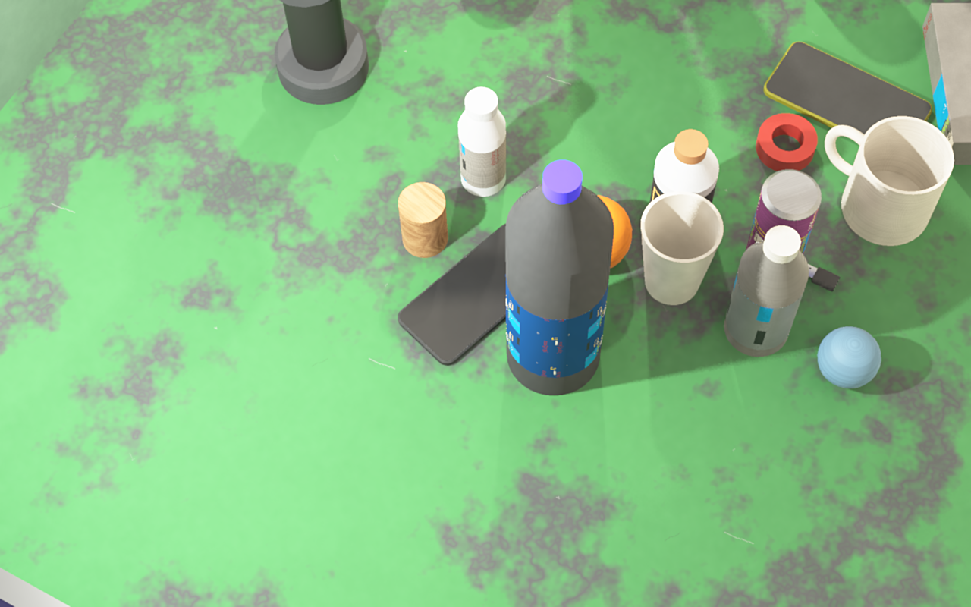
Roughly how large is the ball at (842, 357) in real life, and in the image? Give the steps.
True span ≈ 5.5 cm
Edge pixels: (818, 357), (880, 357)
Span in the image = 880 − 818 = 62 px
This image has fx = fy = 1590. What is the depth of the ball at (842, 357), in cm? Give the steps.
Depth = focal length × true span / span in the image = 1590 × 5.5 / 62 = 141.0 cm
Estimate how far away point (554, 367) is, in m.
1.42
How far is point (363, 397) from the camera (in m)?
1.47
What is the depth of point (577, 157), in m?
1.59
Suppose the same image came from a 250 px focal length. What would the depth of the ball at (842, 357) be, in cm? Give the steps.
Depth = focal length × true span / span in the image = 250 × 5.5 / 62 = 22.2 cm
